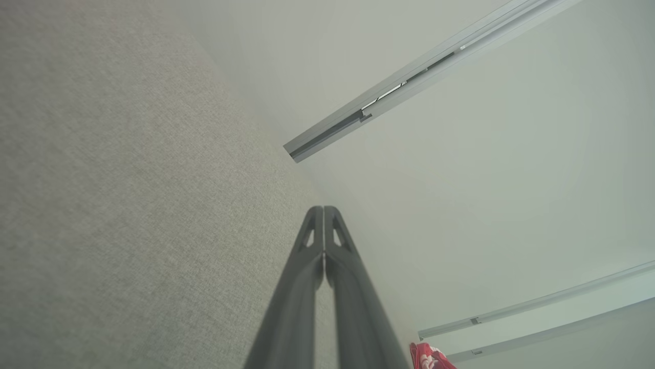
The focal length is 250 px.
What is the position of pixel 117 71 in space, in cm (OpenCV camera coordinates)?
(-16.4, -9.8, 18.8)

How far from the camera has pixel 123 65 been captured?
0.644 ft

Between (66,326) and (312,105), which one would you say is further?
(312,105)

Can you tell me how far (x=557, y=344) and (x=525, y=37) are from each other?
3.826ft

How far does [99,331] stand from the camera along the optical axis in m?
0.116

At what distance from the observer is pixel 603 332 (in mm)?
939

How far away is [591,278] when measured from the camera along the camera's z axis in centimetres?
98.0

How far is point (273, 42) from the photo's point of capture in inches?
22.95

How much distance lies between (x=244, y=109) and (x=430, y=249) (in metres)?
0.816

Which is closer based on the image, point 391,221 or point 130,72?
point 130,72

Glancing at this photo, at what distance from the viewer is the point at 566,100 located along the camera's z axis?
0.638 metres

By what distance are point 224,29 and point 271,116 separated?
8.58 inches

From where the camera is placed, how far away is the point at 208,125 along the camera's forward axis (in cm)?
25.7

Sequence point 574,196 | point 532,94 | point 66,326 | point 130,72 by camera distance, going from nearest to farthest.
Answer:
point 66,326, point 130,72, point 532,94, point 574,196

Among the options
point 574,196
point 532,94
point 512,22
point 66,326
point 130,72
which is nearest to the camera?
point 66,326

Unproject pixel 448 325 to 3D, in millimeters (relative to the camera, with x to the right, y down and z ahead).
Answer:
(553, 590, 1137)

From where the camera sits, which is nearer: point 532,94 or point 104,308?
point 104,308

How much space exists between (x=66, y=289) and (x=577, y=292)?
143.1 cm

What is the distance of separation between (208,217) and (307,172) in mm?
579

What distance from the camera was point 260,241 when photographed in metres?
0.242

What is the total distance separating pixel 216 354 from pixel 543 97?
2.885 feet

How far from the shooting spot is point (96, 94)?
16.5 centimetres

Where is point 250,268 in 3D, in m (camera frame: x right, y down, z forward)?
(-0.066, 0.062, 0.214)
